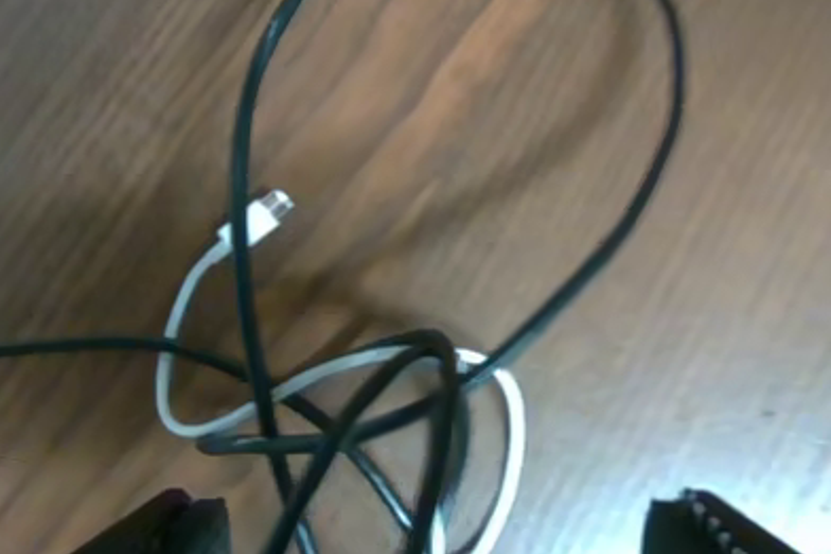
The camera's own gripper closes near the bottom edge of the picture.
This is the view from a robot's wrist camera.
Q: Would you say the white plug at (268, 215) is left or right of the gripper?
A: left
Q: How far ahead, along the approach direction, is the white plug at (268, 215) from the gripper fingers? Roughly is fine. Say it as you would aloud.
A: six inches
